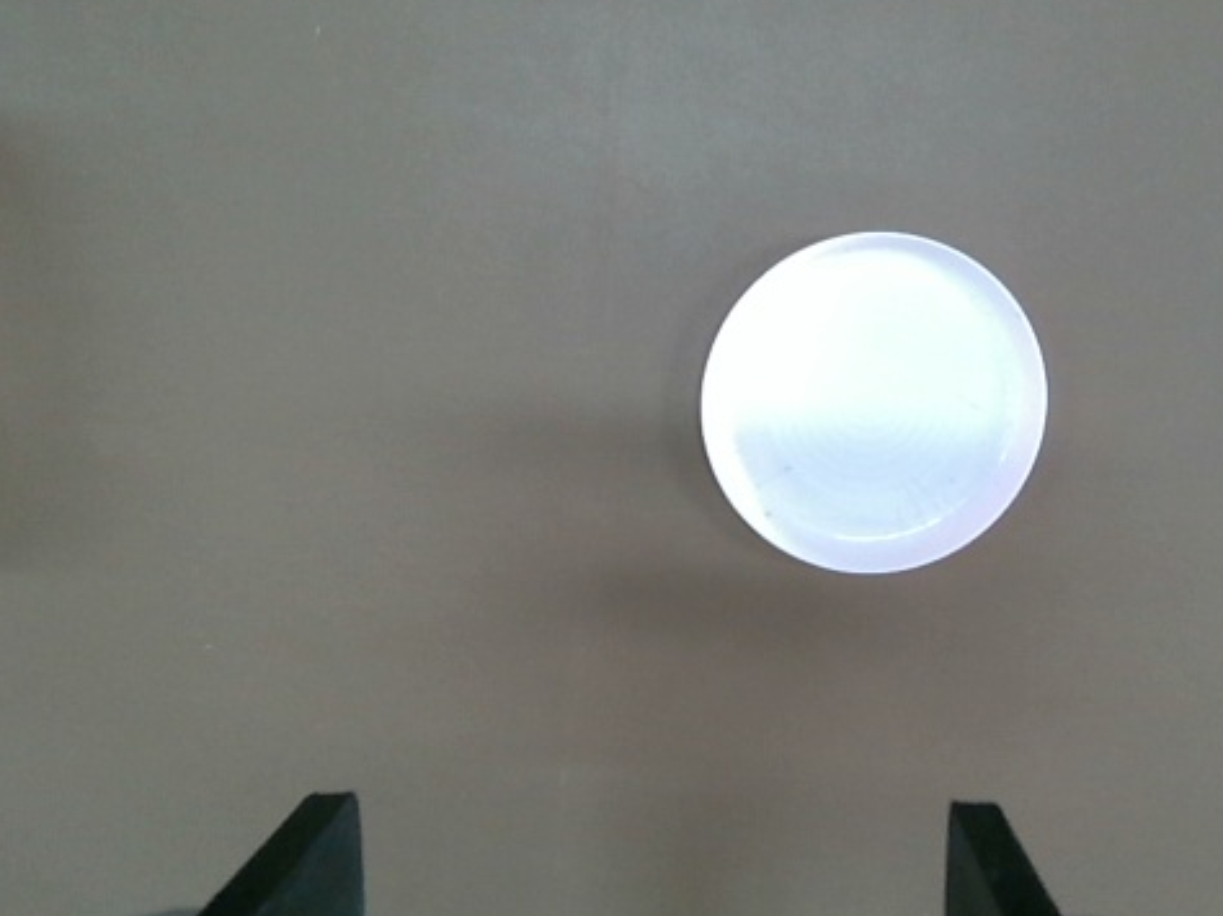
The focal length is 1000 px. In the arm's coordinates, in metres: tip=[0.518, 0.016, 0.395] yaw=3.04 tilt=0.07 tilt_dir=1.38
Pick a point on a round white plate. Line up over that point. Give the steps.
Round white plate: at (873, 393)
Going straight down, the gripper lands at: (706, 439)
Offset right in the picture ≈ 0.090 m
Offset up in the picture ≈ 0.023 m
Picture right, in the arm's axes = (cos(yaw), sin(yaw)) = (cos(3.04), sin(3.04)) = (-0.995, 0.101)
Picture up, in the arm's axes = (-sin(yaw), cos(yaw)) = (-0.101, -0.995)
Move = offset right · picture right + offset up · picture up = 0.090 · (-0.995, 0.101) + 0.023 · (-0.101, -0.995) = (-0.092, -0.014) m
New position = tip + move = (0.518, 0.016) + (-0.092, -0.014) = (0.426, 0.002) m
Distance to move = √((-0.092)² + (-0.014)²) = 0.093 m
Already lined up (within 0.02 m)? 0.093 ≥ 0.02, so no
